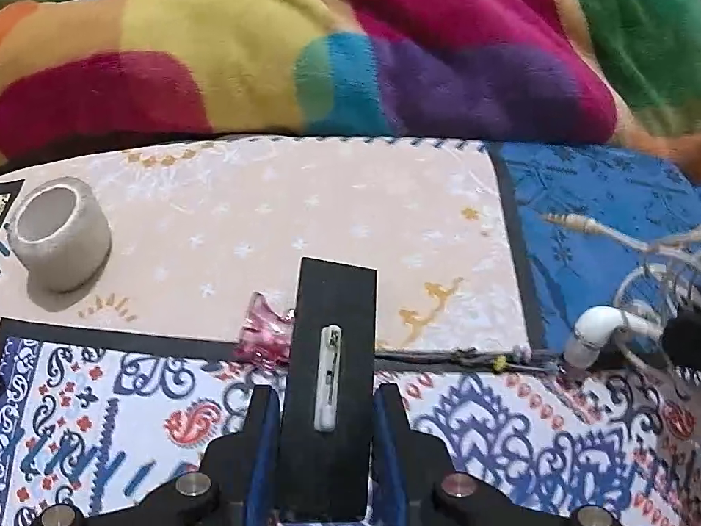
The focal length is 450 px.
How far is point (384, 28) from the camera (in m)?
0.218
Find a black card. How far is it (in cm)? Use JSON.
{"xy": [333, 386], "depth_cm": 12.1}
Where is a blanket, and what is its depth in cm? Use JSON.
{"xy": [298, 26], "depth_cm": 21.5}
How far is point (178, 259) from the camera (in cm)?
15.0
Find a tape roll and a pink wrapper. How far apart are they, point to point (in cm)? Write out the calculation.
Tape roll: at (62, 236), depth ≈ 12.8 cm
Pink wrapper: at (265, 331), depth ≈ 13.6 cm
Gap in the image plane ≈ 7.4 cm
Depth gap = 13.6 - 12.8 = 0.8 cm
Total distance = √(gap in the image plane² + depth gap²) = √(7.4² + 0.8²) = 7.4 cm
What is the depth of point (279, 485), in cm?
10.8
